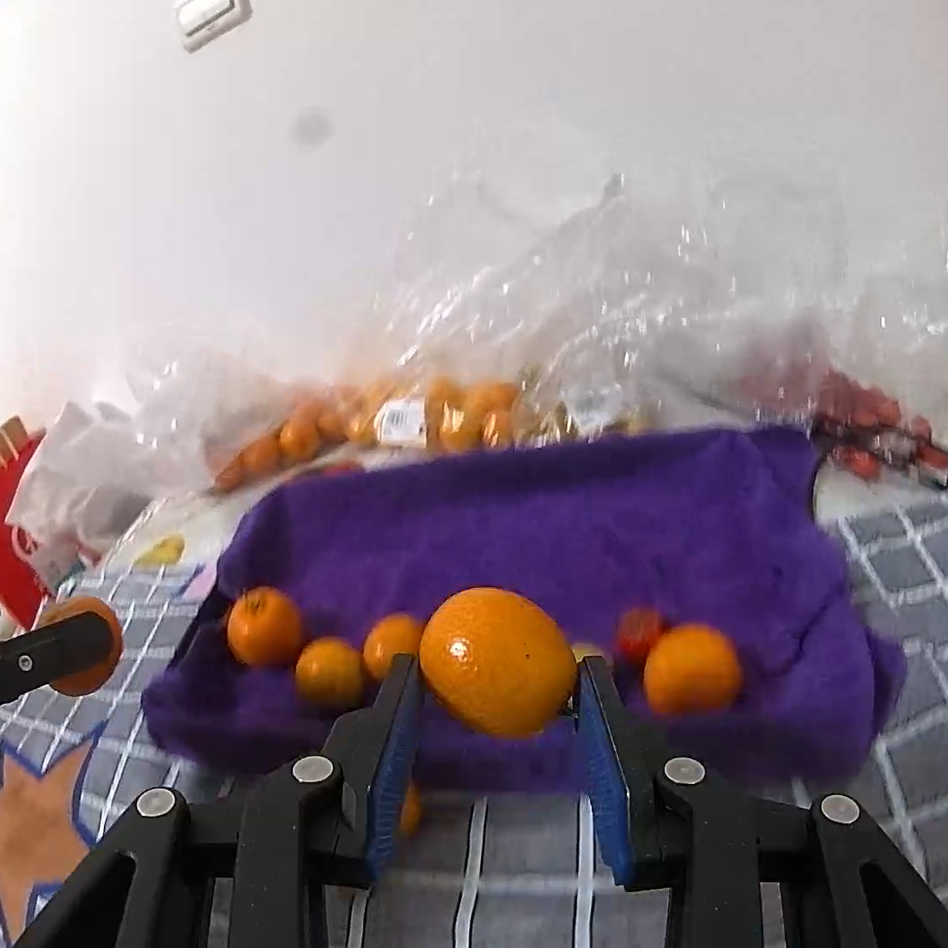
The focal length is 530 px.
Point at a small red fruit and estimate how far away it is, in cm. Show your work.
Pixel: (639, 631)
Opposite edges: (621, 658), (652, 608)
Apparent size = √((652 - 621)² + (658 - 608)²) = 59 px
Physical size ≈ 2.6 cm
Distance from the camera = focal length · physical size / apparent size = 530 · 2.6 / 59 = 23.4 cm
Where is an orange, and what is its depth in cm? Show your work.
Pixel: (495, 658)
Opposite edges: (436, 611), (558, 713)
Apparent size = √((558 - 436)² + (713 - 611)²) = 159 px
Physical size ≈ 3.4 cm
Distance from the camera = focal length · physical size / apparent size = 530 · 3.4 / 159 = 11.3 cm
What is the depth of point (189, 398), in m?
0.360
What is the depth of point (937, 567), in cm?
21.8
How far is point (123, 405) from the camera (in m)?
0.581
